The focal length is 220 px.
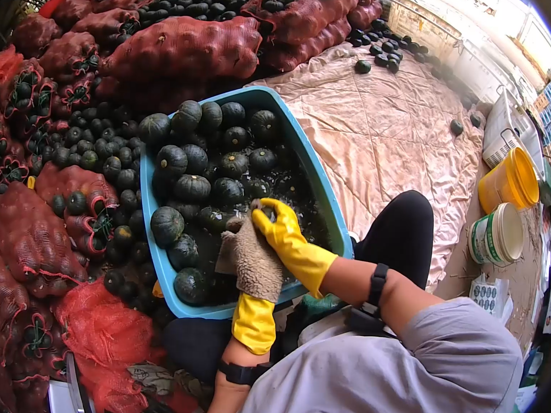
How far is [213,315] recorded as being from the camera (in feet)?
1.39

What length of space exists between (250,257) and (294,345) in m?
0.21

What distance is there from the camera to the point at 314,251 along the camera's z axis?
40.8 centimetres

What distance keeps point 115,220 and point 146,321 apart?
1.425 feet

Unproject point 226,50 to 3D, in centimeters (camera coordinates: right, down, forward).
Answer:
(-19.2, -65.9, 74.4)

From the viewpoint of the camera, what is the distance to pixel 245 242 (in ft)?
1.36

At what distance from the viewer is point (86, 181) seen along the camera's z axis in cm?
65.4

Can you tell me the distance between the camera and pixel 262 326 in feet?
1.16

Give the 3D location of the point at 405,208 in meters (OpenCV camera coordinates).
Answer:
(0.270, 0.006, 0.399)

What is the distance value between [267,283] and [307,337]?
0.14 m

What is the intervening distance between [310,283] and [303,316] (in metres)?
0.17

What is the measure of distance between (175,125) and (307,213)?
428 mm

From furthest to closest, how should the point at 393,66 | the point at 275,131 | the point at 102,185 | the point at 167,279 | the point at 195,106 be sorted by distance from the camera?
the point at 393,66 → the point at 102,185 → the point at 275,131 → the point at 195,106 → the point at 167,279

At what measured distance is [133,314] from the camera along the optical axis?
58.4 centimetres

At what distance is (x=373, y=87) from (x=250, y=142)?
831mm

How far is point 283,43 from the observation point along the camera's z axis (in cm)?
87.9

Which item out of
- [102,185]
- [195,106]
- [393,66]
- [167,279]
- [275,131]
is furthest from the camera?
[393,66]

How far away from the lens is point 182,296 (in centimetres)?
45.1

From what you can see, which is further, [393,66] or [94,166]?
[393,66]

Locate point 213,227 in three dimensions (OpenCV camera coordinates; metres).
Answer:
(-0.162, 0.055, 0.563)

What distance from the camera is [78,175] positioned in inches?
25.89

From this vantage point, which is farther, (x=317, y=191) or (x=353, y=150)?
(x=353, y=150)
